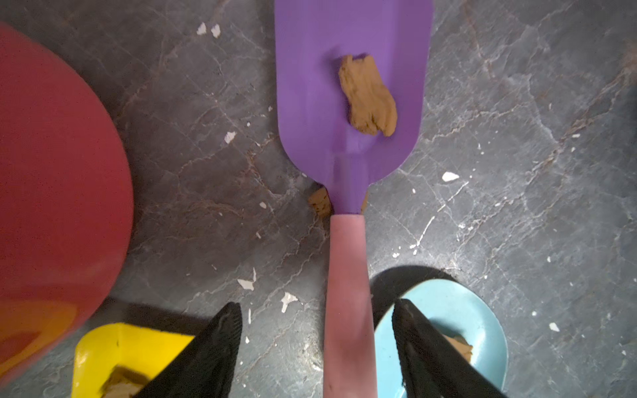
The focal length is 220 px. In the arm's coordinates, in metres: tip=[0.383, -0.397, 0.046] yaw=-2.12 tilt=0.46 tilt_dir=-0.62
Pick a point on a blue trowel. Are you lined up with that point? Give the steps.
Blue trowel: pixel (458, 310)
Where the gripper would land: (316, 288)
Offset right in the picture ≈ 0.076 m
Offset up in the picture ≈ -0.011 m
Picture right, in the arm's axes = (cos(yaw), sin(yaw)) = (cos(-2.12), sin(-2.12)) = (-0.522, -0.853)
Picture up, in the arm's axes = (-sin(yaw), cos(yaw)) = (0.853, -0.522)
Move = offset right × picture right + offset up × picture up = 0.076 × (-0.522, -0.853) + (-0.011) × (0.853, -0.522) = (-0.049, -0.059) m
Target = tip + move = (0.383, -0.397) + (-0.049, -0.059) = (0.334, -0.456) m
Distance to move = √((-0.049)² + (-0.059)²) = 0.077 m
Lined up (within 0.02 m)? 0.077 ≥ 0.02, so no
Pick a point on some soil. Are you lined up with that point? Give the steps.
Soil: pixel (369, 97)
Where the gripper would land: (316, 288)
Offset right in the picture ≈ 0.025 m
Offset up in the picture ≈ 0.093 m
Picture right, in the arm's axes = (cos(yaw), sin(yaw)) = (cos(-2.12), sin(-2.12)) = (-0.522, -0.853)
Picture up, in the arm's axes = (-sin(yaw), cos(yaw)) = (0.853, -0.522)
Move = offset right × picture right + offset up × picture up = 0.025 × (-0.522, -0.853) + 0.093 × (0.853, -0.522) = (0.066, -0.070) m
Target = tip + move = (0.383, -0.397) + (0.066, -0.070) = (0.449, -0.467) m
Distance to move = √(0.066² + (-0.070)²) = 0.096 m
Lined up (within 0.02 m)? 0.096 ≥ 0.02, so no
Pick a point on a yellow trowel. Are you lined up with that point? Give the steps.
Yellow trowel: pixel (113, 352)
Where the gripper would land: (316, 288)
Offset right in the picture ≈ -0.105 m
Offset up in the picture ≈ -0.028 m
Picture right, in the arm's axes = (cos(yaw), sin(yaw)) = (cos(-2.12), sin(-2.12)) = (-0.522, -0.853)
Picture up, in the arm's axes = (-sin(yaw), cos(yaw)) = (0.853, -0.522)
Move = offset right × picture right + offset up × picture up = -0.105 × (-0.522, -0.853) + (-0.028) × (0.853, -0.522) = (0.031, 0.104) m
Target = tip + move = (0.383, -0.397) + (0.031, 0.104) = (0.414, -0.293) m
Distance to move = √(0.031² + 0.104²) = 0.109 m
Lined up (within 0.02 m)? 0.109 ≥ 0.02, so no
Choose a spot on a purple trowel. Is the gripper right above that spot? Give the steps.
Purple trowel: pixel (311, 87)
Where the gripper would land: (316, 288)
Offset right in the picture ≈ -0.003 m
Offset up in the picture ≈ 0.100 m
Picture right, in the arm's axes = (cos(yaw), sin(yaw)) = (cos(-2.12), sin(-2.12)) = (-0.522, -0.853)
Picture up, in the arm's axes = (-sin(yaw), cos(yaw)) = (0.853, -0.522)
Move = offset right × picture right + offset up × picture up = -0.003 × (-0.522, -0.853) + 0.100 × (0.853, -0.522) = (0.087, -0.050) m
Target = tip + move = (0.383, -0.397) + (0.087, -0.050) = (0.470, -0.447) m
Distance to move = √(0.087² + (-0.050)²) = 0.100 m
Lined up (within 0.02 m)? 0.100 ≥ 0.02, so no
